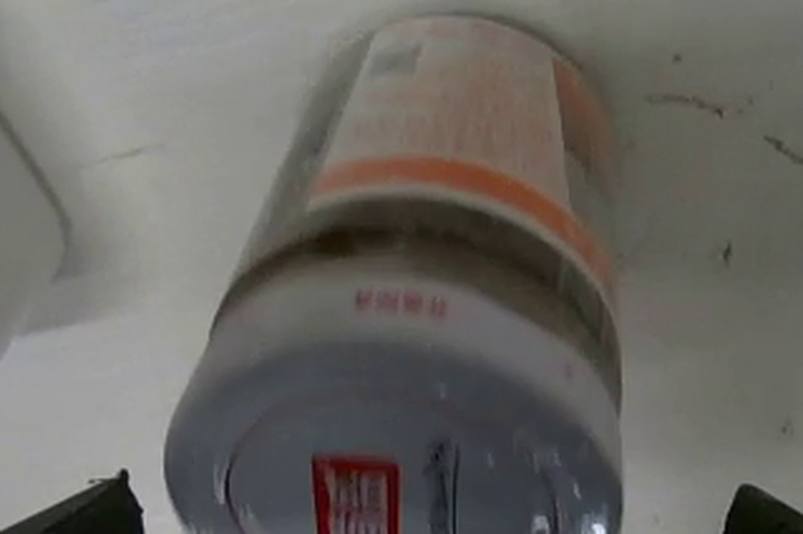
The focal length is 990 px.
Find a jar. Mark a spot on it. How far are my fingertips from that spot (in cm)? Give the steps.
Where the fingertips would meet: pixel (429, 507), depth ≈ 14.9 cm
Jar: pixel (421, 358), depth ≈ 11.2 cm
Forward = object depth − fingertip depth = 11.2 − 14.9 = -3.7 cm
Right of the fingertips ≈ 0.1 cm
Down from the fingertips ≈ -2.1 cm
Straight-line distance = √(forward² + right² + down²) = √((-3.7)² + 0.1² + (-2.1)²) = 4.3 cm
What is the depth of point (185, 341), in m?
0.240
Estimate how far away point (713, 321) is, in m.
0.222
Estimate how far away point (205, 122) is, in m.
0.199
